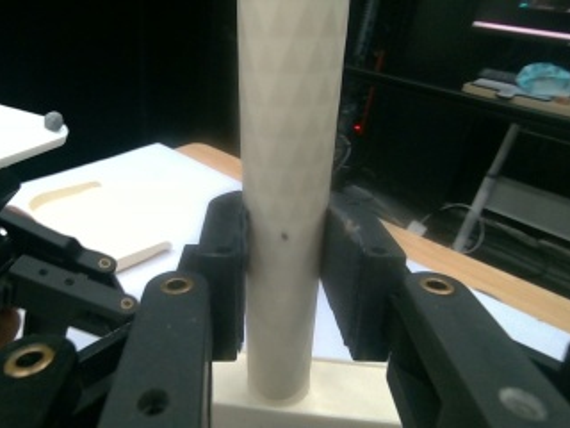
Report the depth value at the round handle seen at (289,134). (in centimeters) 8.2 centimeters
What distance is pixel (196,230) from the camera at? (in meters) 0.460 meters
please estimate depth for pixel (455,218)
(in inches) 69.8 inches
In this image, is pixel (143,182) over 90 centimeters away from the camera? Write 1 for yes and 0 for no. 0
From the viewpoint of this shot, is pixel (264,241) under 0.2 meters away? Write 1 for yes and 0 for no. 1
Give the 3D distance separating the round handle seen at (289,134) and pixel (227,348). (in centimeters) 4.7 centimeters
